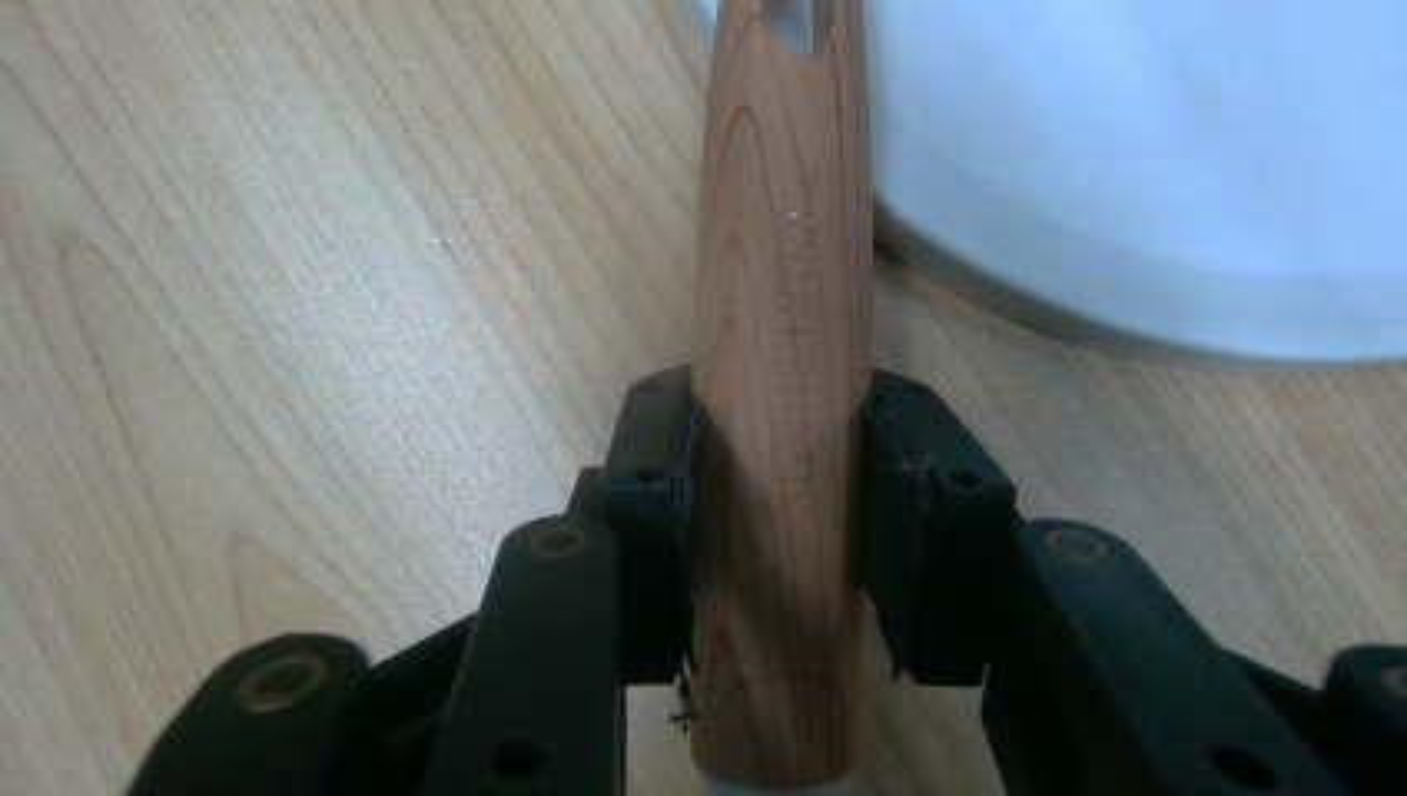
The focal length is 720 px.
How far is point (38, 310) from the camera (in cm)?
11.9
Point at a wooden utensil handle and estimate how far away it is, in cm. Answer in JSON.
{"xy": [784, 210], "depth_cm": 8.6}
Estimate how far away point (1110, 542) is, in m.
0.072
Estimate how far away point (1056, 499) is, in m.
0.117
